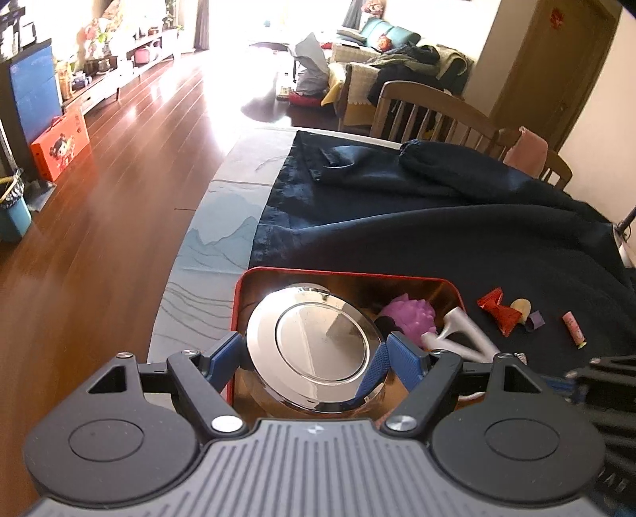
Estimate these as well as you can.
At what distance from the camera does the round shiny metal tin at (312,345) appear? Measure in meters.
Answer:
0.140 meters.
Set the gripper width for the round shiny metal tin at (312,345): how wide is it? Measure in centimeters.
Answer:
6.1 centimeters.
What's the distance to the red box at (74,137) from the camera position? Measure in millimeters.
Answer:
1369 millimeters.
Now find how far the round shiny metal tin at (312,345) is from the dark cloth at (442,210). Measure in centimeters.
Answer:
26.7 centimeters.
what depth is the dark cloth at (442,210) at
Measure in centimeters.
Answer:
33.2 centimeters.
